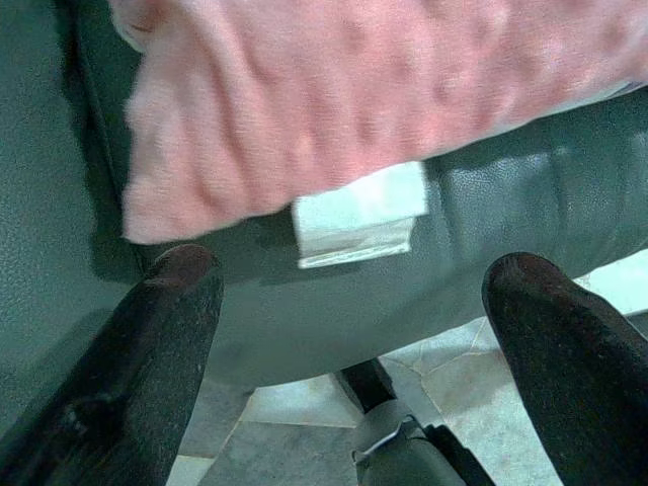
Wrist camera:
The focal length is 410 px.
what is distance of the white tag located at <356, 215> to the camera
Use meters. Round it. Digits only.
0.14
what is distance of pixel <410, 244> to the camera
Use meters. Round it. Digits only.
0.18
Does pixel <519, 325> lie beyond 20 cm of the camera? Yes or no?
no
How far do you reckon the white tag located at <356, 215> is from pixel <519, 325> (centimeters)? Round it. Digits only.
7
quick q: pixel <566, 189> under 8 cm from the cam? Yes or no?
no
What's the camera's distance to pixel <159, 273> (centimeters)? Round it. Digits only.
8
